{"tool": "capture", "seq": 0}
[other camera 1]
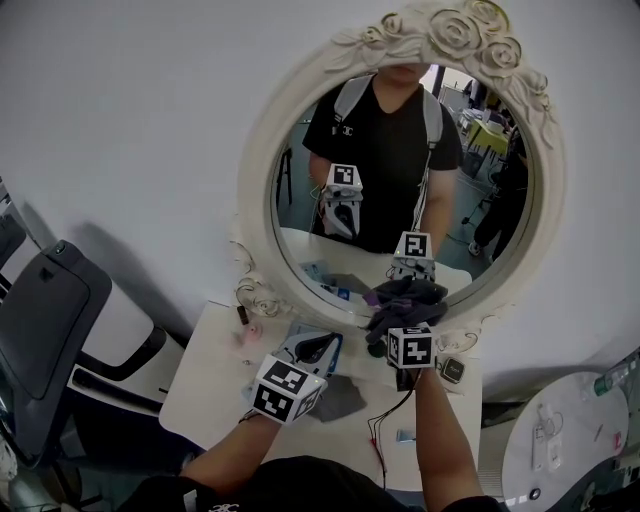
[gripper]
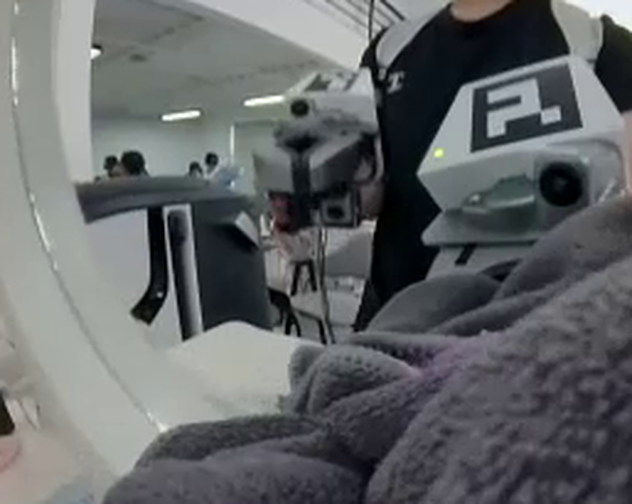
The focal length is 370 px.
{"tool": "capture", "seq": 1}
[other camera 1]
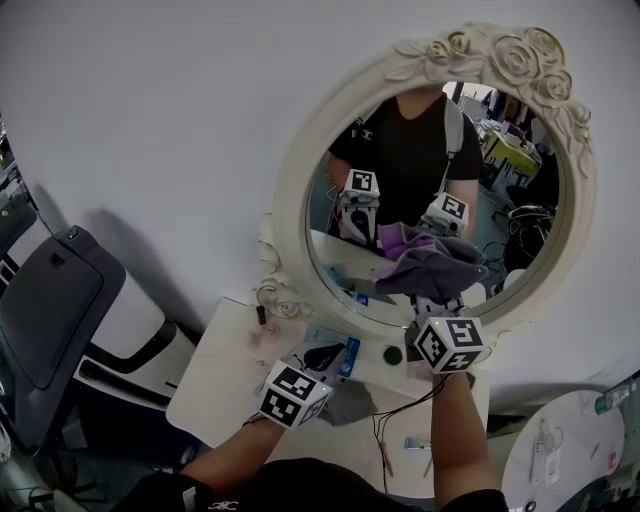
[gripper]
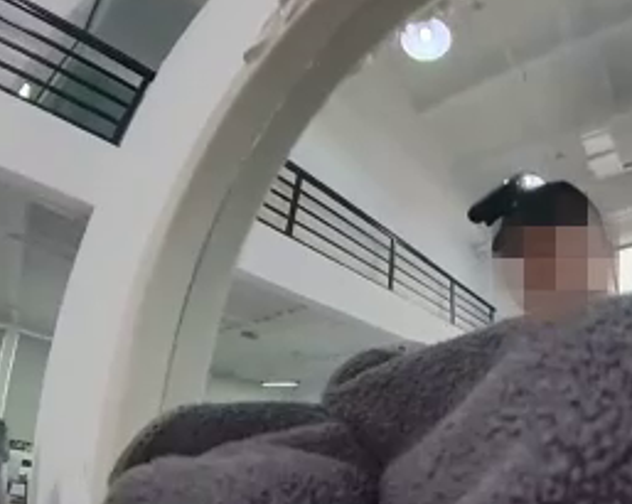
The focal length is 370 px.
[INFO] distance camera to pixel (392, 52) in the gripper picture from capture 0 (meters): 0.543
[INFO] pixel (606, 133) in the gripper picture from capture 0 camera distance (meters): 0.111
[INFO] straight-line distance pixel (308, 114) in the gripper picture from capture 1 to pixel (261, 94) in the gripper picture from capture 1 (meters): 0.043
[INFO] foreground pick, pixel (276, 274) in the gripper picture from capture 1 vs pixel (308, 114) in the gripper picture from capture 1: pixel (308, 114) in the gripper picture from capture 1
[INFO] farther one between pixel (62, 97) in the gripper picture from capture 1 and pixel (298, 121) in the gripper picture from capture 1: pixel (62, 97) in the gripper picture from capture 1
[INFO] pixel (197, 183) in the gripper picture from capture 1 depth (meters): 0.292
